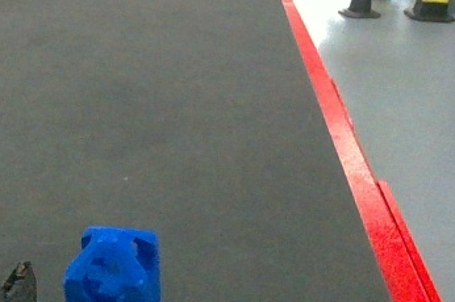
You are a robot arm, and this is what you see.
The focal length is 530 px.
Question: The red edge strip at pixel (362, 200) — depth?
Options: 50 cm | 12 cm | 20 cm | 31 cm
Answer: 50 cm

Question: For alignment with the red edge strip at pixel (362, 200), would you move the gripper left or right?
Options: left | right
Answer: right

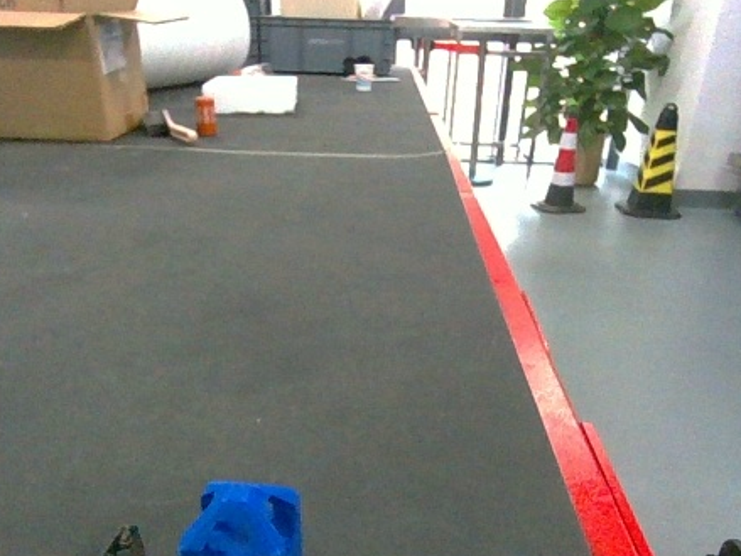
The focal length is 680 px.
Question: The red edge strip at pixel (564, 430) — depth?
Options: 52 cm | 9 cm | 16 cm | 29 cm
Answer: 52 cm

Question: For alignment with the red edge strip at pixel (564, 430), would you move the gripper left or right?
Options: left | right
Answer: right

